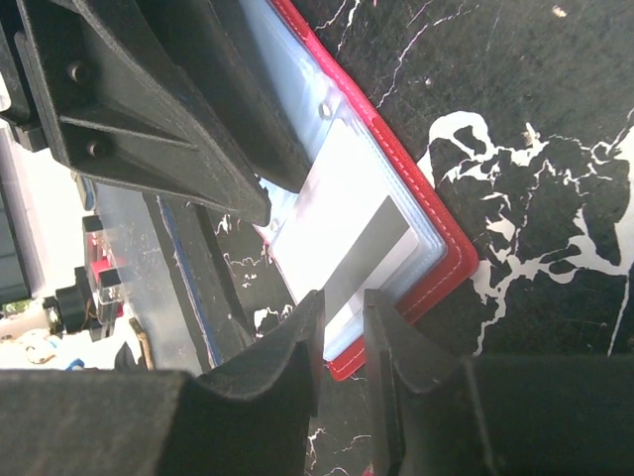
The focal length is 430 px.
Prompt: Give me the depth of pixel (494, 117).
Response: Its depth is about 10.5 cm.

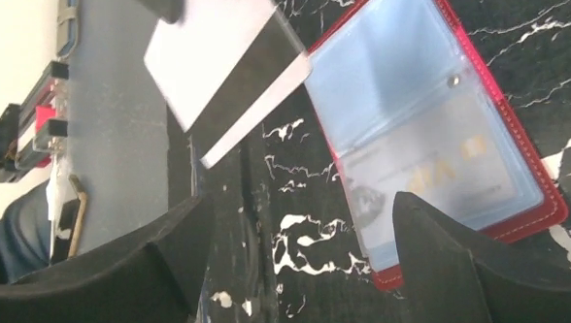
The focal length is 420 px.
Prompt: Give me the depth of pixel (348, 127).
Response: Its depth is about 24.6 cm.

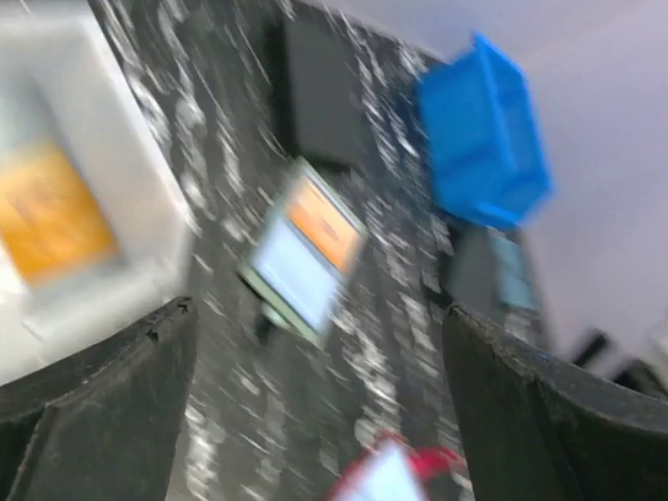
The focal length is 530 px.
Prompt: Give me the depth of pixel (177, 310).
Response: Its depth is about 12.9 cm.

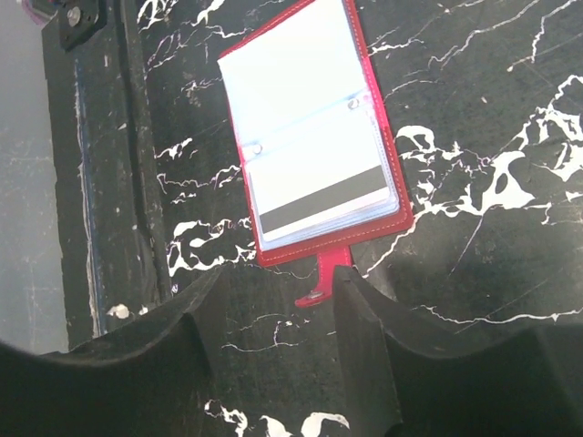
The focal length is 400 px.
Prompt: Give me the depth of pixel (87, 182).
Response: Its depth is about 38.0 cm.

